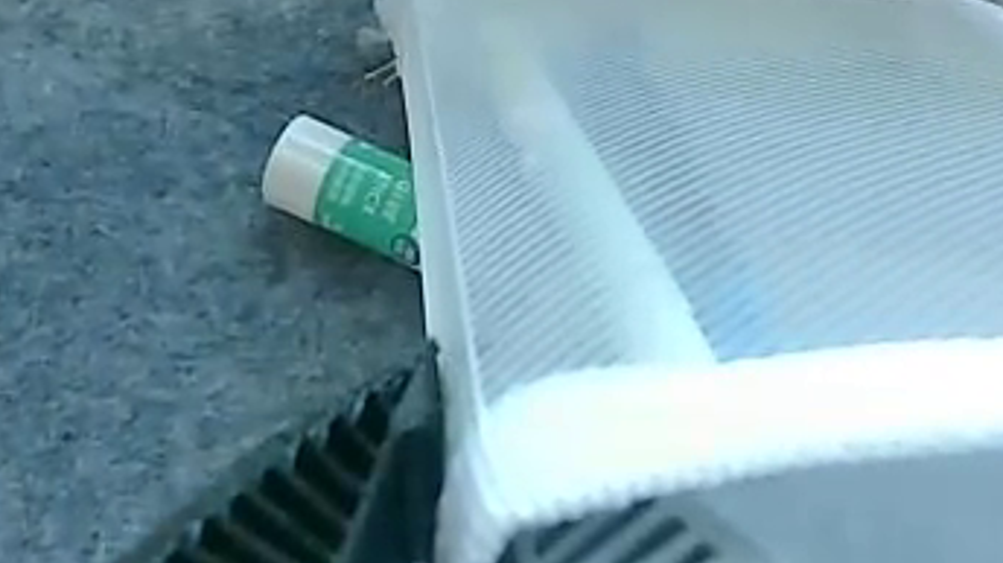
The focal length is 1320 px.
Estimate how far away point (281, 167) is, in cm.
27.2
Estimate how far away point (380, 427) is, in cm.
12.9
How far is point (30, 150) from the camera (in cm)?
28.7
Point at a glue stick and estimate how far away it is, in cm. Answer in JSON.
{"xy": [328, 179], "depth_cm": 27.1}
